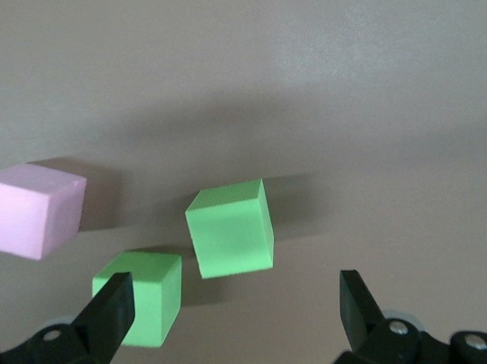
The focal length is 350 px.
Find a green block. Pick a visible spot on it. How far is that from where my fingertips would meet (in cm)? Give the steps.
Where the fingertips would meet: pixel (237, 275), depth: about 16.4 cm
Green block: pixel (156, 273), depth: about 30.9 cm
Forward = object depth - fingertip depth = 30.9 - 16.4 = 14.5 cm
Right of the fingertips: about -8.1 cm
Down from the fingertips: about 5.1 cm
Total distance = sqrt(forward^2 + right^2 + down^2) = sqrt(14.5^2 + (-8.1)^2 + 5.1^2) = 17.4 cm
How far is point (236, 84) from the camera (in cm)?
32.0
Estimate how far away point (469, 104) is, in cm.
31.2
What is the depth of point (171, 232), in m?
0.35
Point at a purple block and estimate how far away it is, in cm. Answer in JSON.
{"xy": [27, 205], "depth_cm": 28.3}
